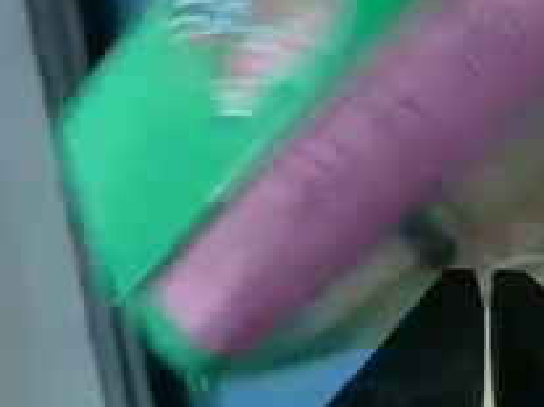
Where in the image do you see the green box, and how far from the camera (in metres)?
(427, 22), 0.080 metres

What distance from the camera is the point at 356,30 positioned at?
0.275 ft

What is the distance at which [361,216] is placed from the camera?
0.086 metres

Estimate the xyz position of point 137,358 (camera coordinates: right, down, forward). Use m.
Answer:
(-0.048, 0.057, 0.330)

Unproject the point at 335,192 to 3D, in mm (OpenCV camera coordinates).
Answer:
(7, -1, 86)

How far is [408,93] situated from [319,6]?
14mm

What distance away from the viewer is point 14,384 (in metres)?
1.941

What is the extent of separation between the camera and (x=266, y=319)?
0.093 meters

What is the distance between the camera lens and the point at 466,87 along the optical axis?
3.09 inches

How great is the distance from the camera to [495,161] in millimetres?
84

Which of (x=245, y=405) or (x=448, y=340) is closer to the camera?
(x=448, y=340)

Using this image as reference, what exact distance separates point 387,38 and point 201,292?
3.4 cm

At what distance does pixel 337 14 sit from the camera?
8.5 cm

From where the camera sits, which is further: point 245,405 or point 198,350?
point 245,405

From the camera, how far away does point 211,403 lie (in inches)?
12.92

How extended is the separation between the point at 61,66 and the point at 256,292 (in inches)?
10.48

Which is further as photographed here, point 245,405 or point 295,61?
point 245,405

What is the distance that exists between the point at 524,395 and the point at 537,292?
1.6 centimetres
